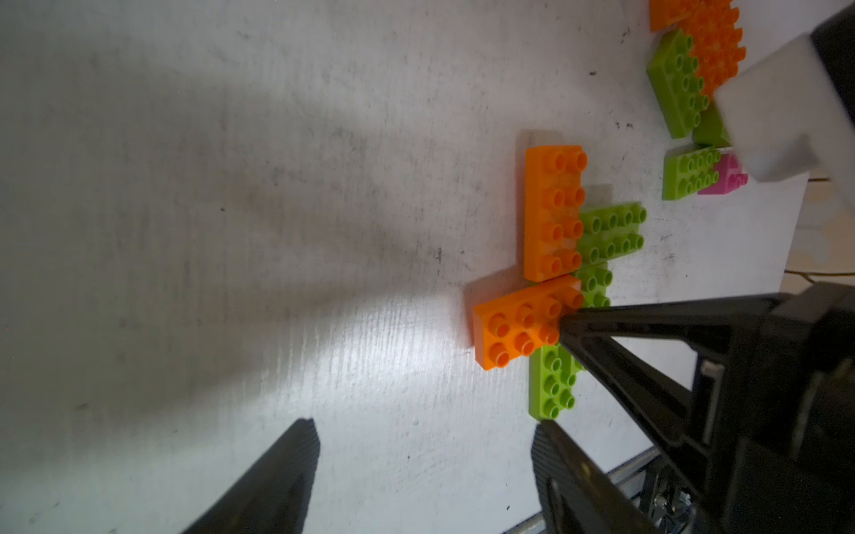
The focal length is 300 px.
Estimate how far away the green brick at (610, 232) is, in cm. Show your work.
Physical span ≈ 3.0 cm
Opposite edges: (605, 208), (616, 257)
Apparent span = √((616 − 605)² + (257 − 208)²) = 50 px
Distance from the camera = focal length × physical span / apparent span = 300 × 3.0 / 50 = 18.0 cm
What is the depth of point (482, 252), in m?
0.158
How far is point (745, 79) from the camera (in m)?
0.090
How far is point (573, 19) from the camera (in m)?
0.161
